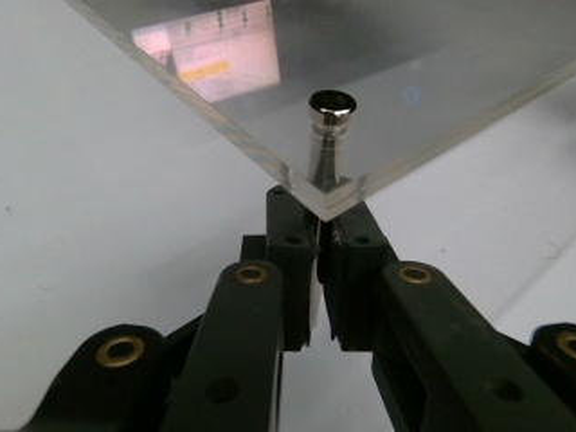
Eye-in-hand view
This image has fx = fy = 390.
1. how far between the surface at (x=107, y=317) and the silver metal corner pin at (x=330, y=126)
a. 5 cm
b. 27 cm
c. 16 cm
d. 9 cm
d. 9 cm
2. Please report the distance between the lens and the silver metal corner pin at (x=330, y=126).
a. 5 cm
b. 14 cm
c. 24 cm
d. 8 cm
d. 8 cm
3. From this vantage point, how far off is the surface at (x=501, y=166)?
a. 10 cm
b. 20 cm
b. 20 cm
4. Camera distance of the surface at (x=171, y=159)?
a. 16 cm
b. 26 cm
a. 16 cm
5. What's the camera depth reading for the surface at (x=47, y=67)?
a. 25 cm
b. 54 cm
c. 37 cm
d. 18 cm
d. 18 cm
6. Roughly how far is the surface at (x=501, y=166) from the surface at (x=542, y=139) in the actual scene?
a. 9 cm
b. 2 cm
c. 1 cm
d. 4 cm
d. 4 cm
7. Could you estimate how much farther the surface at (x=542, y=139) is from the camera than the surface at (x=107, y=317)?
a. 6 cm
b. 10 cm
b. 10 cm
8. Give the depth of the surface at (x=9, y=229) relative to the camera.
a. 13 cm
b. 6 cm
a. 13 cm
